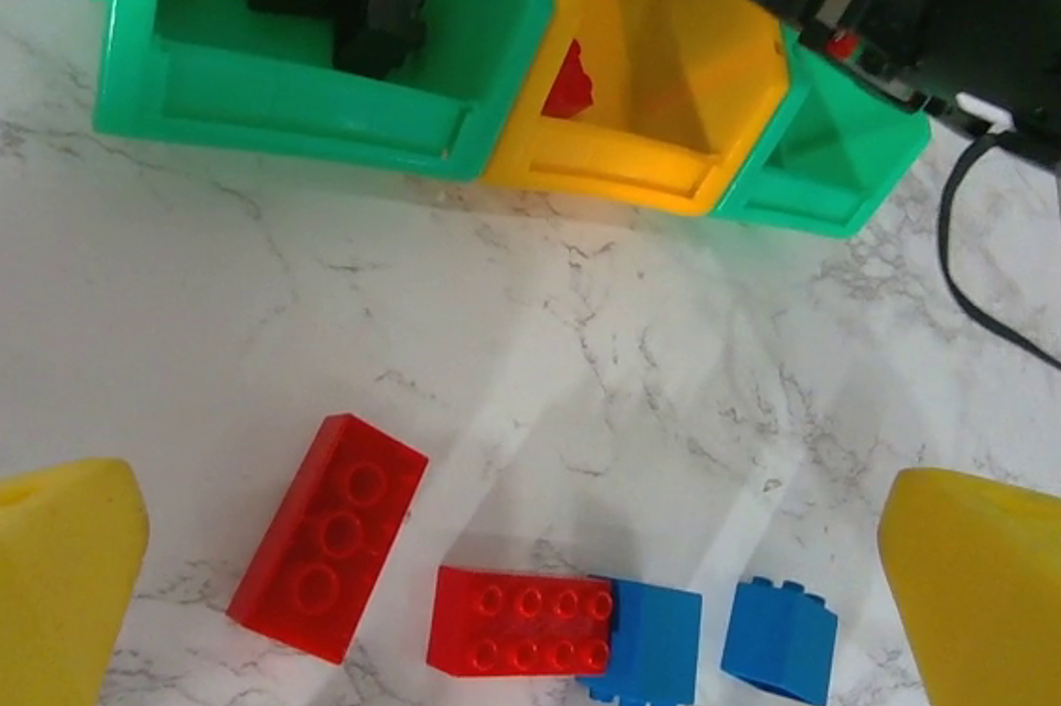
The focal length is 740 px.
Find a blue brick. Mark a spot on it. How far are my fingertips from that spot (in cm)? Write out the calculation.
Where the fingertips would meet: pixel (511, 502), depth ≈ 9.5 cm
Blue brick: pixel (780, 643), depth ≈ 30.6 cm
Forward = object depth - fingertip depth = 30.6 - 9.5 = 21.1 cm
Right of the fingertips ≈ 11.5 cm
Down from the fingertips ≈ 12.6 cm
Distance = sqrt(forward^2 + right^2 + down^2) = sqrt(21.1^2 + 11.5^2 + 12.6^2) = 27.1 cm
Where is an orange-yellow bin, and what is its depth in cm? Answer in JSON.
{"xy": [684, 61], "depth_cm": 33.3}
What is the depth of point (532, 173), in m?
0.267
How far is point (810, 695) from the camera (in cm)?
30.2
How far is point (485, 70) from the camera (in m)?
0.239
